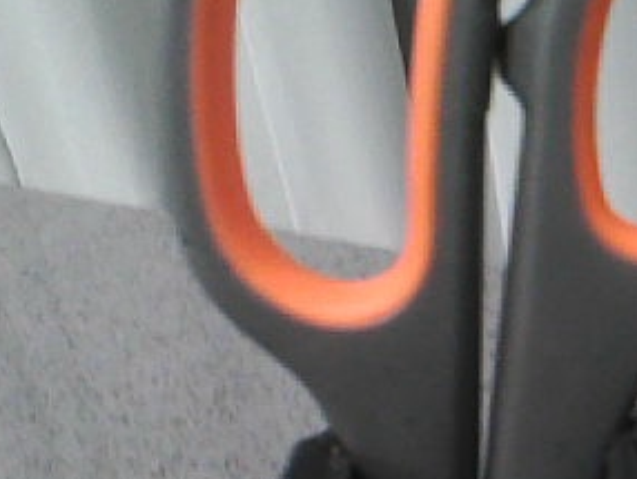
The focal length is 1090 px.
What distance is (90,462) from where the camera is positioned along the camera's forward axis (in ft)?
1.352

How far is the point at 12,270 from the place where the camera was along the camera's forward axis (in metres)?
0.559

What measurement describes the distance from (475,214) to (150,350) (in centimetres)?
38.8

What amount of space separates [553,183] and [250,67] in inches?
16.74

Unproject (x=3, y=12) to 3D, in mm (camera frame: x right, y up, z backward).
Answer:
(-160, 118, -595)

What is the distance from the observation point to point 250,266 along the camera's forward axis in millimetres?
99

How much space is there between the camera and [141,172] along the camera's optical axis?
2.003 feet

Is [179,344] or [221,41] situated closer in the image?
[221,41]

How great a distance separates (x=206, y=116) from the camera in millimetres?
98

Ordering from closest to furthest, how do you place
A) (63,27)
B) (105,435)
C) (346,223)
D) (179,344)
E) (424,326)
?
(424,326) → (105,435) → (179,344) → (346,223) → (63,27)

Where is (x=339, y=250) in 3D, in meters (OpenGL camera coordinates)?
(0.010, -0.005, -0.516)

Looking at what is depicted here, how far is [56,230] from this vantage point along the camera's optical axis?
58.8cm

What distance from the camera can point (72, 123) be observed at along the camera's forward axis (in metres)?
0.615

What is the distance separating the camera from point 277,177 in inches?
21.50

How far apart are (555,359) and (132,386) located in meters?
0.369

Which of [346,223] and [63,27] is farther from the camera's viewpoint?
[63,27]

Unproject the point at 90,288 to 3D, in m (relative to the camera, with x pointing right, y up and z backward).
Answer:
(-0.104, -0.023, -0.529)

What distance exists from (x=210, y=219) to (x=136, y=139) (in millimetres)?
513

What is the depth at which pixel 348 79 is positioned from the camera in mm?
485

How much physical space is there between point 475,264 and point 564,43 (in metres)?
0.021

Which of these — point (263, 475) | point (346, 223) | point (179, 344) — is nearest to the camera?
point (263, 475)

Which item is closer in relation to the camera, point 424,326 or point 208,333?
point 424,326

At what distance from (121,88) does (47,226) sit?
0.266ft
